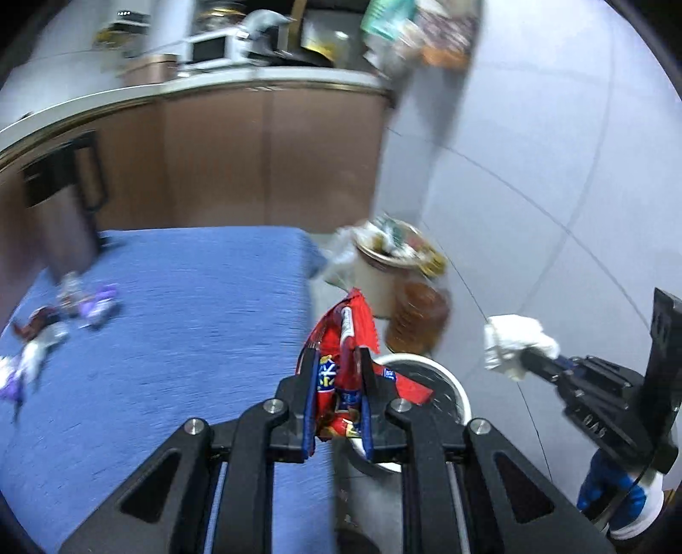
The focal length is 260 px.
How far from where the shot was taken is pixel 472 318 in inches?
24.54

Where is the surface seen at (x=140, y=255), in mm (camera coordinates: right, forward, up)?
(-340, 356, 53)

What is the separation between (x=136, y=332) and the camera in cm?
24.7

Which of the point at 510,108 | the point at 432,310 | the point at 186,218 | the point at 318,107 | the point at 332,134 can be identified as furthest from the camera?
the point at 186,218

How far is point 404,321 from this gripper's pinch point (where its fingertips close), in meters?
0.647

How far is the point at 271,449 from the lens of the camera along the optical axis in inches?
2.43

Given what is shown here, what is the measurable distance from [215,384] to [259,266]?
18.8 centimetres

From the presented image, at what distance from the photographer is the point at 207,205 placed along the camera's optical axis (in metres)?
1.008

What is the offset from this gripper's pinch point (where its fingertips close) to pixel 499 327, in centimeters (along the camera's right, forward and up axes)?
(13.1, 5.0, 0.2)

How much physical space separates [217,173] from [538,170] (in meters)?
1.077

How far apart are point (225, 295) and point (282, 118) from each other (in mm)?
814

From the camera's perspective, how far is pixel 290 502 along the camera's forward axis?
0.492ft

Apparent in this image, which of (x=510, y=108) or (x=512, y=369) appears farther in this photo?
(x=510, y=108)

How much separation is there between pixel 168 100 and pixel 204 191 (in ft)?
1.485

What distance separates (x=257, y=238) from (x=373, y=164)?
2.447ft

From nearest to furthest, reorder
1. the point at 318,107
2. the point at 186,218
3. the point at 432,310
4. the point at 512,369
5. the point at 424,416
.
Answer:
the point at 424,416 → the point at 512,369 → the point at 432,310 → the point at 318,107 → the point at 186,218

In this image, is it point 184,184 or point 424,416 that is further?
point 184,184

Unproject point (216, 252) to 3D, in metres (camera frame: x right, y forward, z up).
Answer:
(-0.191, 0.381, 0.054)

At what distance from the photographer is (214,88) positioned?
0.687 metres

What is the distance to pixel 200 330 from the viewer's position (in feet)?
0.876

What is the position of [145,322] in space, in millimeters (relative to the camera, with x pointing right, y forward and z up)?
(-240, 260, -45)

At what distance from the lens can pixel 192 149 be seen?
0.834 meters

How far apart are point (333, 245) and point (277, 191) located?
33.8cm

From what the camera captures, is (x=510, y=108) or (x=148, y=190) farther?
(x=148, y=190)

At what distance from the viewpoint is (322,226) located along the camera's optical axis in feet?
3.768

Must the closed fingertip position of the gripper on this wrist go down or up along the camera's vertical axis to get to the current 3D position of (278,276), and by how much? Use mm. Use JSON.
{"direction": "up", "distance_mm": 48}

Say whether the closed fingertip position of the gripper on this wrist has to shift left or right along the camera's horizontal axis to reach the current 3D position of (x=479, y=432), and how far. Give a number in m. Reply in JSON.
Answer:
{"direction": "right", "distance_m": 0.042}
